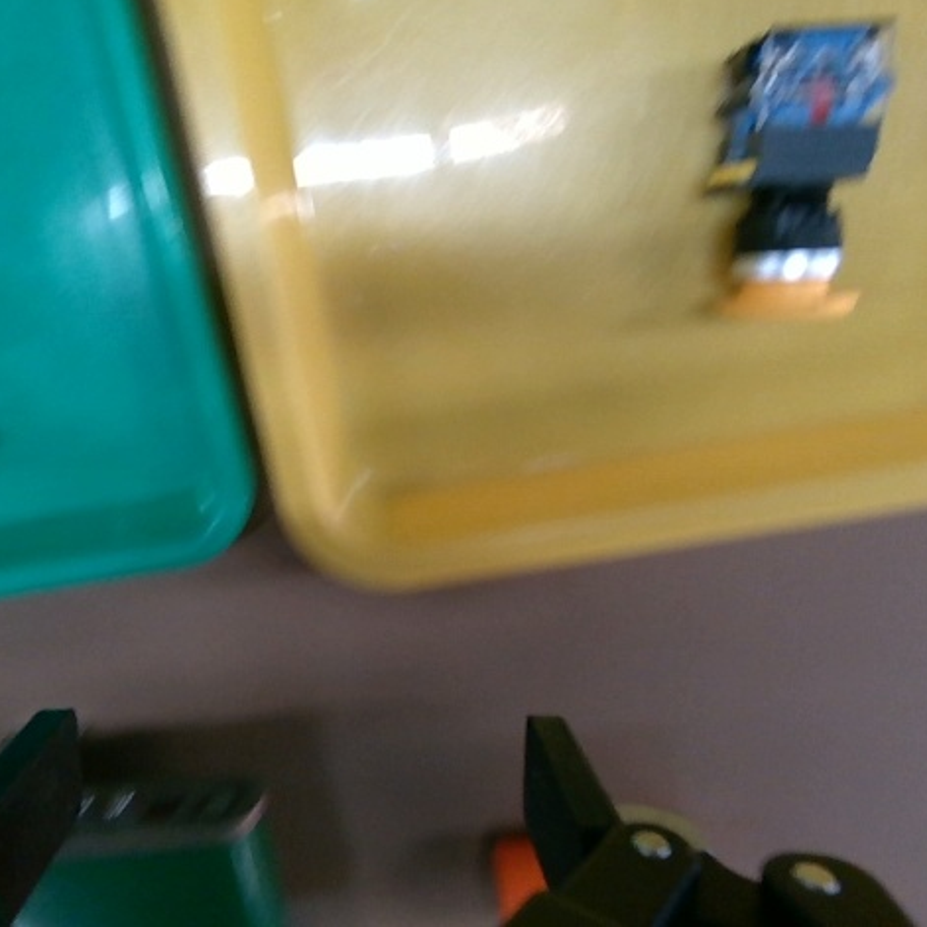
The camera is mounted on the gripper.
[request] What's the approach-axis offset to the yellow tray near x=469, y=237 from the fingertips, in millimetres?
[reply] around 99 millimetres
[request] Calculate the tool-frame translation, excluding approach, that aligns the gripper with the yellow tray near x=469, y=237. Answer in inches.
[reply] 1.9 inches right, then 4.8 inches up
